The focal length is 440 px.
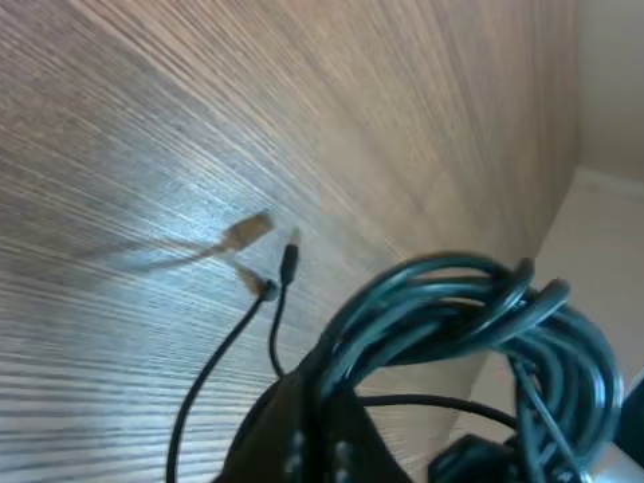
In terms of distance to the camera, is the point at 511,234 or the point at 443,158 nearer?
the point at 443,158

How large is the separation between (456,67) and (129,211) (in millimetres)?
281

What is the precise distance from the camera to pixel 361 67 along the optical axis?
0.260 m

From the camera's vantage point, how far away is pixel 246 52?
0.197 meters

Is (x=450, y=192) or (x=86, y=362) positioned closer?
(x=86, y=362)

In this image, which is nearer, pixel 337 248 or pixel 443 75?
pixel 337 248

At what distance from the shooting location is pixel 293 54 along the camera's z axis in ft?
0.712

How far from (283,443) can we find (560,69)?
0.626 meters

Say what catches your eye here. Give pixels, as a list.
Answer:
- coils [483,315]

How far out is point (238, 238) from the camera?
0.764 feet

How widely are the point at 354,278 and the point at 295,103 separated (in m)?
0.155

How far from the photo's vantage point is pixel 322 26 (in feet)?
0.738

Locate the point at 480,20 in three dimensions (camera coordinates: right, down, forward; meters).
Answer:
(0.128, -0.178, 0.350)

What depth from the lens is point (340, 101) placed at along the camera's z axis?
255 mm

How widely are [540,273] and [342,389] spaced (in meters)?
0.862

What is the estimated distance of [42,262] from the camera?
0.161 meters

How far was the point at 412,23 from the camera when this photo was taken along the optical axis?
282mm

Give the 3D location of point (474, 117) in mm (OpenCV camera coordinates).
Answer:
(141, -115, 403)
